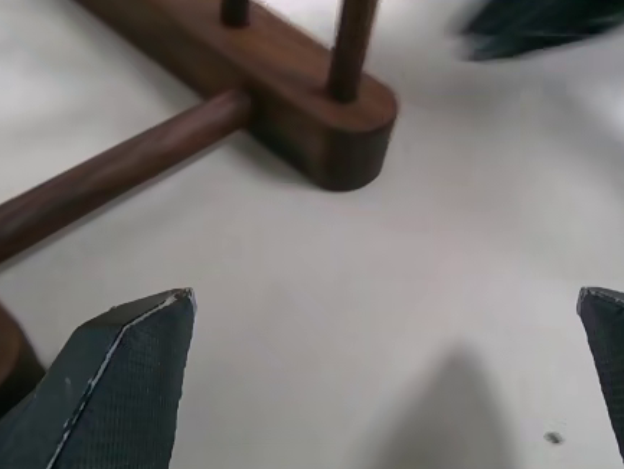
From this vantage point, how far off is the surface at (355,400)? about 11.8 centimeters
I'd like the distance from the camera to the surface at (355,341). about 12.7 centimeters
Kindly provide the distance between the surface at (23,81) and the surface at (355,400). about 13.8 centimeters
If you measured from the camera, how much farther would the surface at (23,81) be than the surface at (340,77)? about 2.6 centimeters
